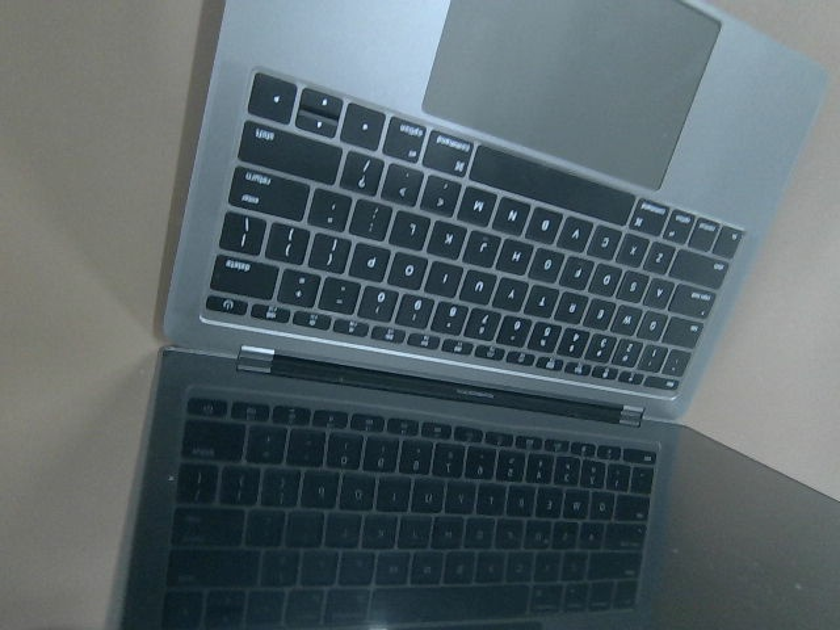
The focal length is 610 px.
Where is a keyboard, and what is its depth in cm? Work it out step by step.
Location: (381, 230)
Opposite edges: (451, 360), (499, 151)
Apparent span = sqrt((499 - 451)^2 + (360 - 151)^2) = 214 px
Physical span ≈ 10.4 cm
Distance = focal length * physical span / apparent span = 610 * 10.4 / 214 = 29.6 cm
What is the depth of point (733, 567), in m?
0.225
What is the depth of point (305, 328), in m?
0.279
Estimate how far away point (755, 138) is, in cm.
33.2
